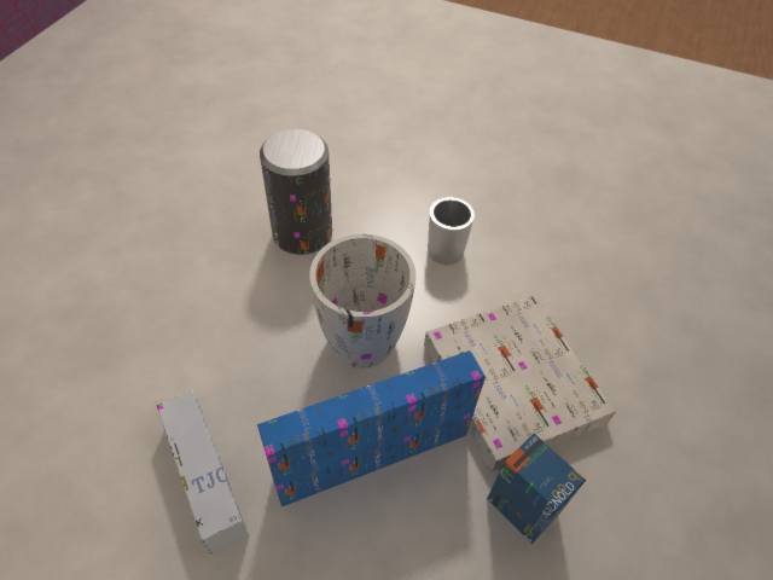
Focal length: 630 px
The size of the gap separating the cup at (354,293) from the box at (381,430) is 5.6 cm.
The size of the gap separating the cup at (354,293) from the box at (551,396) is 2.3 cm.
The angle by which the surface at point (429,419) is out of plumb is 0°.
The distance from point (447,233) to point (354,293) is 11.4 cm.
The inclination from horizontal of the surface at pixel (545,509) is 89°.
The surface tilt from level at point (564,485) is 0°.
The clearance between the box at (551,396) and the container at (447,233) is 8.1 cm.
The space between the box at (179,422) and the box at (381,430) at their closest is 3.1 cm.
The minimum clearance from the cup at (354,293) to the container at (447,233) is 8.3 cm.
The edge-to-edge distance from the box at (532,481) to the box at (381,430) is 5.0 cm.
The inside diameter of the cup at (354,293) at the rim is 8.0 cm.
